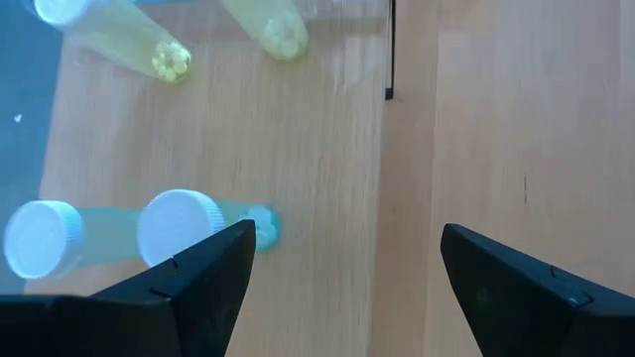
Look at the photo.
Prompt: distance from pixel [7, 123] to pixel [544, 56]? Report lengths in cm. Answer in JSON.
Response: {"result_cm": 72.5}

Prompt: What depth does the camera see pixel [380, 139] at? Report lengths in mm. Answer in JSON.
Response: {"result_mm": 148}

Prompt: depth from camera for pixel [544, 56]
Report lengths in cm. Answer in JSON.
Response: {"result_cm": 27.0}

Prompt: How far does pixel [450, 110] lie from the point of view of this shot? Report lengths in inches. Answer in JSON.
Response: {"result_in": 11.1}

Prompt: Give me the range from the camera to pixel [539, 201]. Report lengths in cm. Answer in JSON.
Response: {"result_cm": 25.9}

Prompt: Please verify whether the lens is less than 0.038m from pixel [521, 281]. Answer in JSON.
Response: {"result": false}

